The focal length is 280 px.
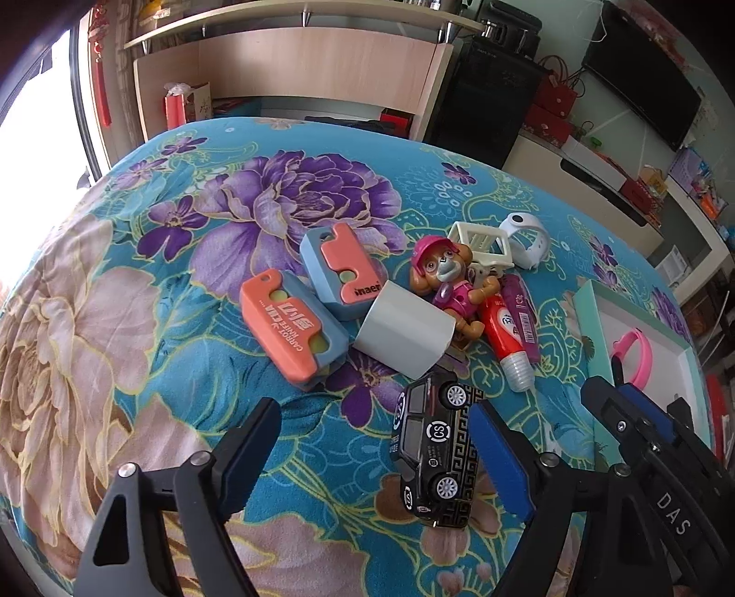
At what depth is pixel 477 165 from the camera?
32.4cm

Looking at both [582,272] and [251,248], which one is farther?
[582,272]

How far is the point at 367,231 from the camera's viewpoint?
0.220 m

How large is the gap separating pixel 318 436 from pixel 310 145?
0.314m

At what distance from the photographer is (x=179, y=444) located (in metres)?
0.112

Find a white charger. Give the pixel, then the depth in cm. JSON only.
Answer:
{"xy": [404, 333], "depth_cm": 13.4}

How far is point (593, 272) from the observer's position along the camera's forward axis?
0.885 ft

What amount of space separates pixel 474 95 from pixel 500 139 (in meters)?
0.233

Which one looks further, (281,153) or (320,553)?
(281,153)

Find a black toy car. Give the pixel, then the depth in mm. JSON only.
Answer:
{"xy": [430, 453], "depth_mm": 111}

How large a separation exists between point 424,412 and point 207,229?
205 millimetres

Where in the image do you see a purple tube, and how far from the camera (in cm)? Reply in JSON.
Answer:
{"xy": [522, 312], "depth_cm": 19.7}

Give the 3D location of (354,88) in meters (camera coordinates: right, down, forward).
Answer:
(-0.085, -1.098, 0.973)

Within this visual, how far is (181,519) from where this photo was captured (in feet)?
0.143

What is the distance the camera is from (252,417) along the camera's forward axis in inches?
3.65

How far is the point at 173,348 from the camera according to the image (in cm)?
13.7

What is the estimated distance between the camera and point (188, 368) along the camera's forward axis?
134mm

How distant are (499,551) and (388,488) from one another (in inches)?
3.16

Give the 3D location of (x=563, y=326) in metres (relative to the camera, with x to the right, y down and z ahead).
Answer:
(0.170, 0.002, 0.211)

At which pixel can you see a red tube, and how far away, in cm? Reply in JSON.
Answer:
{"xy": [506, 340], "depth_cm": 17.0}

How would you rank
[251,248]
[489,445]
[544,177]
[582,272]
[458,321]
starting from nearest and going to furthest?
[489,445], [458,321], [251,248], [582,272], [544,177]
